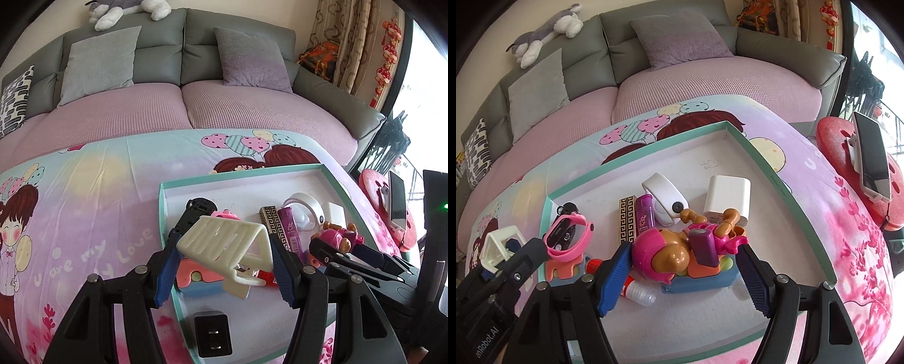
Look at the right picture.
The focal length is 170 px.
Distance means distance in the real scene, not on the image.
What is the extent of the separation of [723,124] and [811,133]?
712 mm

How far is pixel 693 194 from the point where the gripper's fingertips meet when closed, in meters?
0.076

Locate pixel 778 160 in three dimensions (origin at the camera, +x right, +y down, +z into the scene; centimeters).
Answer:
(12.6, -5.0, 19.8)

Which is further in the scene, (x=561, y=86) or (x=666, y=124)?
(x=561, y=86)

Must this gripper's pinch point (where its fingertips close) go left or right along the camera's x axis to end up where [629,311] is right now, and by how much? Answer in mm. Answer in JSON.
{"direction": "left", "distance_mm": 54}

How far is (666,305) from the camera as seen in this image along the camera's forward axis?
0.135 meters

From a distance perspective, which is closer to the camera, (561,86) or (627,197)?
(627,197)

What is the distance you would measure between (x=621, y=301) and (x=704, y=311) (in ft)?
0.266

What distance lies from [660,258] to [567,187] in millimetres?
199

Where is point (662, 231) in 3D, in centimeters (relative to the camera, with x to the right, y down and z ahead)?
(-1.3, 2.1, 10.7)

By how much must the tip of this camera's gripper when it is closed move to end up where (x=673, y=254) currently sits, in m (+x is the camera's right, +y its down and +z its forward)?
(-0.006, -0.005, -0.036)

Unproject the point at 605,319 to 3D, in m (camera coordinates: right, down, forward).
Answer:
(-0.080, 0.126, 0.131)

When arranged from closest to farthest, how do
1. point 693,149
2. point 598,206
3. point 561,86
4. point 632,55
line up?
point 598,206 < point 693,149 < point 561,86 < point 632,55

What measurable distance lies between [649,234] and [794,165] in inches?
7.85

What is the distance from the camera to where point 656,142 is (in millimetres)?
211

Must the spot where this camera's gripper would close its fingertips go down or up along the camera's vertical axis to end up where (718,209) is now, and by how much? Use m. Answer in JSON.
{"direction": "up", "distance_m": 0.026}

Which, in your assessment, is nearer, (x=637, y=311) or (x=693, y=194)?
(x=637, y=311)

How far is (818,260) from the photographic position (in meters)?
0.115

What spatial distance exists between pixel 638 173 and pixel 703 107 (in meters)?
0.191

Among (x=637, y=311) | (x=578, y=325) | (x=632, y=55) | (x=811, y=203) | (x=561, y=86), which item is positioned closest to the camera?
(x=578, y=325)

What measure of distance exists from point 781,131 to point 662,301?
0.289 metres

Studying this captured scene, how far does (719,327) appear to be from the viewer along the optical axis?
4.60 inches

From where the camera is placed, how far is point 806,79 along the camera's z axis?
1.434 feet

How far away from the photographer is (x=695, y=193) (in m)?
0.194

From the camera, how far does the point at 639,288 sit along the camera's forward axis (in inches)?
5.15

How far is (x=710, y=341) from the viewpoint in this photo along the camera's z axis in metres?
0.111

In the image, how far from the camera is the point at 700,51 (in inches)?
22.43
